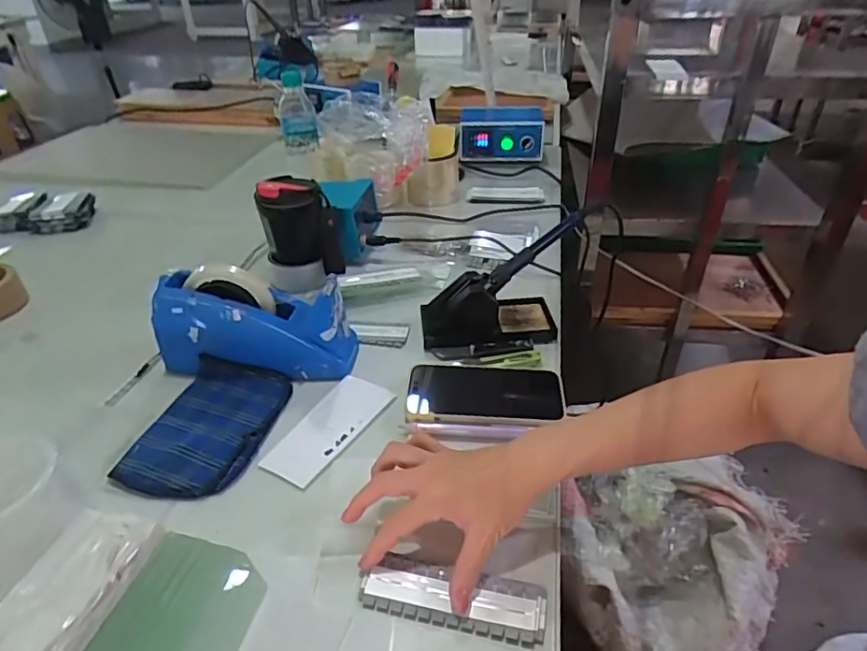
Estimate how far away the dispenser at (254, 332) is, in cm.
61.2
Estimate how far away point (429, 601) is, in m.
0.407
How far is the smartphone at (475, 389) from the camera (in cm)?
57.3
